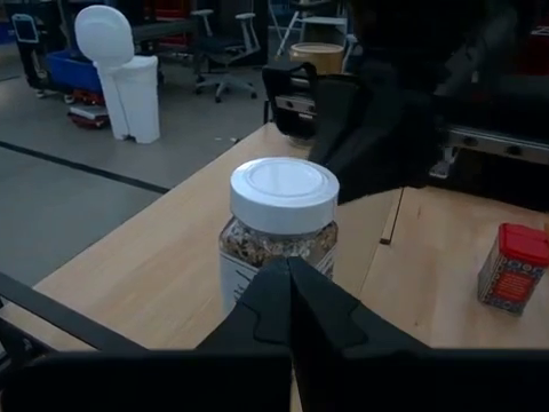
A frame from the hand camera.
Would an arrow drawn from the gripper pointing away from the tan cylinder near [323, 55] aim to the left or right? Answer in JSON. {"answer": "left"}
For a loop over y counting down from height-1 in top-left-origin pixel coordinates, which is reached first, the white-lidded jar near [284, 189] or the tan cylinder near [323, 55]? Answer in JSON. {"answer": "the white-lidded jar"}
